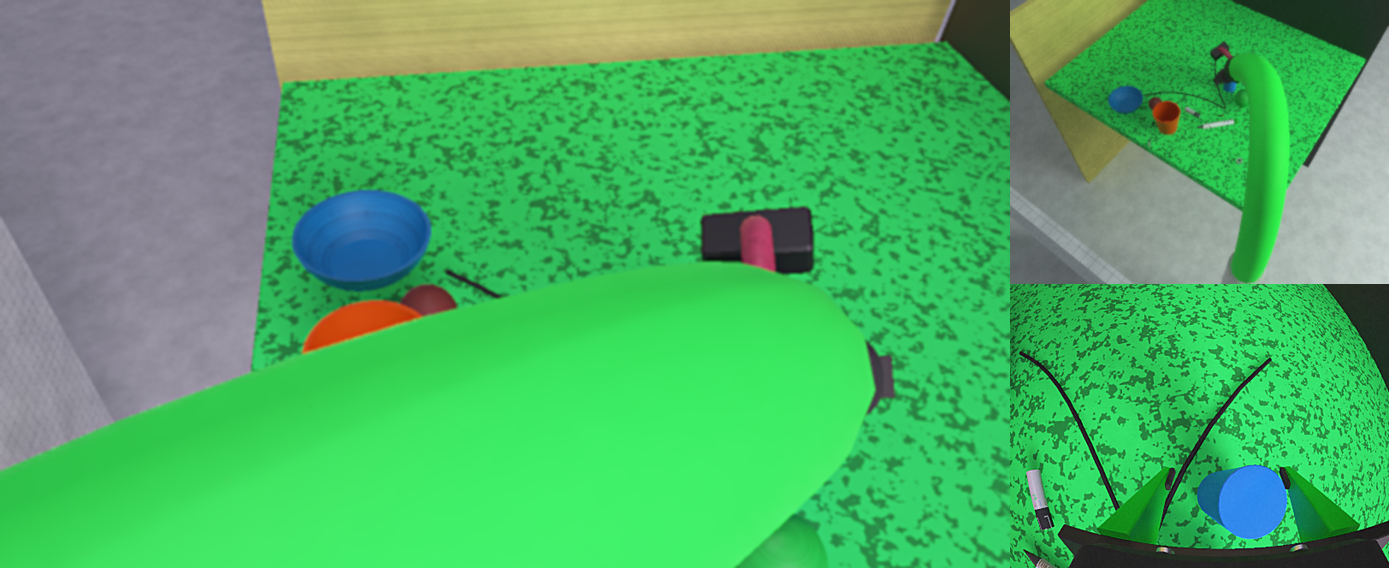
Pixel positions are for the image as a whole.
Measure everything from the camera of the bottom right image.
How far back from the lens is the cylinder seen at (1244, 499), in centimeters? 9.2 centimeters or so.
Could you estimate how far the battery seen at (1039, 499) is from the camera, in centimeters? Looks like 11.7 centimeters.
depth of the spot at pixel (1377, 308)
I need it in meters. I'd estimate 0.220 meters.
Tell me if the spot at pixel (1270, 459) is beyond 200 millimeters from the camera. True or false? false
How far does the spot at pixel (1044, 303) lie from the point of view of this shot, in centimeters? The camera is 18.1 centimeters from the spot at pixel (1044, 303).
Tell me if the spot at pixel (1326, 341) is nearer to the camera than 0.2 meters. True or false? false
